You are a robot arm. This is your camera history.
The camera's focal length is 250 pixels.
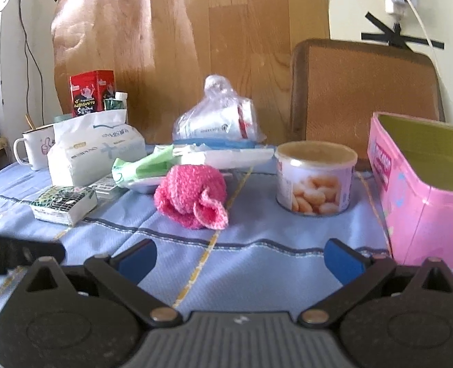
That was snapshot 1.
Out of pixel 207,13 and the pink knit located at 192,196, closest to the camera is the pink knit located at 192,196.
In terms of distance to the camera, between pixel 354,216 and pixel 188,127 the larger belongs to pixel 188,127.
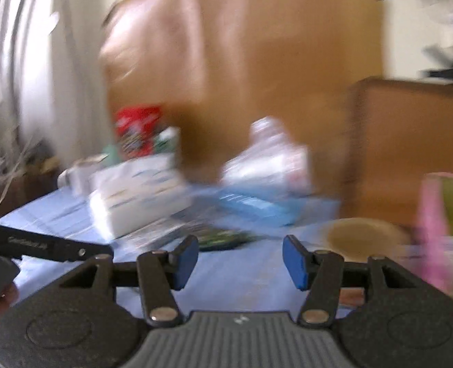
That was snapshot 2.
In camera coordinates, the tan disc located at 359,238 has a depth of 8.6 inches.
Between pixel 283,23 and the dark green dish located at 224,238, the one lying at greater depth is pixel 283,23.
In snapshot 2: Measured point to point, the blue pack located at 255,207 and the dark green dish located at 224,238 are 3.6 inches apart.
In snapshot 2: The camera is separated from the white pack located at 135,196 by 15.4 inches.
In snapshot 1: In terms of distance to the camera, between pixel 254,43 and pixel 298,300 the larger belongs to pixel 254,43.
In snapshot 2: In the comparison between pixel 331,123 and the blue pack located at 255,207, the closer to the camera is the blue pack located at 255,207.
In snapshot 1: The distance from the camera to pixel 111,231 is 9.3 inches.
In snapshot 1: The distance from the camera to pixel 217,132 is 19.3 inches.
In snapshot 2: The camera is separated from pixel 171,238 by 13.9 inches.
